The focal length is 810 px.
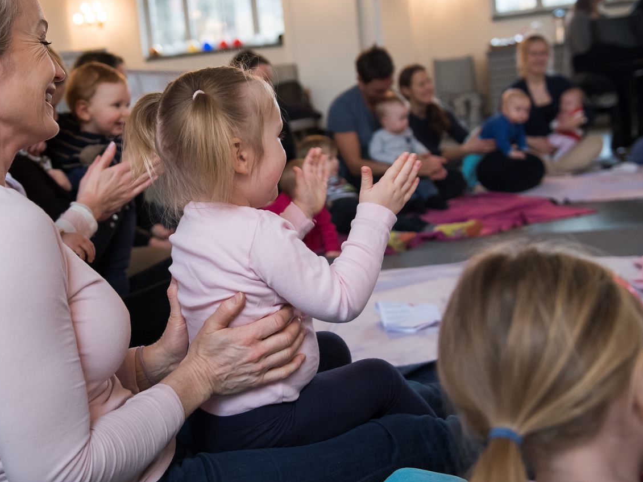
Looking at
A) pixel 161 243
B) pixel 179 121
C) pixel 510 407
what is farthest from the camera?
pixel 161 243

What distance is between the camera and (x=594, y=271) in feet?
2.92

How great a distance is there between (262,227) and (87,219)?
0.64 meters

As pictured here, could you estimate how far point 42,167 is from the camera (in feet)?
8.31

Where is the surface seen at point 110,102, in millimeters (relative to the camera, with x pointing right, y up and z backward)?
(-741, 488, -2801)

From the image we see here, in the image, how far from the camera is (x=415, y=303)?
2943mm

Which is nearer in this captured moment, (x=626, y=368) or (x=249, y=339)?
(x=626, y=368)

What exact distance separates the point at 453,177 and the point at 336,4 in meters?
2.41

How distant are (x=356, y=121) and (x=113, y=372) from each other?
3.95 metres

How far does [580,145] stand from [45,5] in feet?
33.3

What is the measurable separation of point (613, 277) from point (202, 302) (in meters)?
0.72

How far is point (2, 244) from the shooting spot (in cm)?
93

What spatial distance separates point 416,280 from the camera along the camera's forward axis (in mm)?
3333

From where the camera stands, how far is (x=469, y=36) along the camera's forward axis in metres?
12.2

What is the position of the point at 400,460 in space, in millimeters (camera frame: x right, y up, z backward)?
(132, -368, -1393)

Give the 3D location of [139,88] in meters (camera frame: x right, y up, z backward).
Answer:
(-1.17, 0.98, -5.13)

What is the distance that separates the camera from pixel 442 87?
39.4 feet

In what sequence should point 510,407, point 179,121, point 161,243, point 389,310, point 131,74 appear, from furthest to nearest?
point 131,74 → point 161,243 → point 389,310 → point 179,121 → point 510,407

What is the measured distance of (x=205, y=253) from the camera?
1383 mm

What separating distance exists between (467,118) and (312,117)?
4.65 metres

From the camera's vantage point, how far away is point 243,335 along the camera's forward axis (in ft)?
4.17

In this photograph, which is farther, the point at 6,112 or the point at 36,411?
the point at 6,112

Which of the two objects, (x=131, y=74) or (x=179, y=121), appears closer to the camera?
(x=179, y=121)
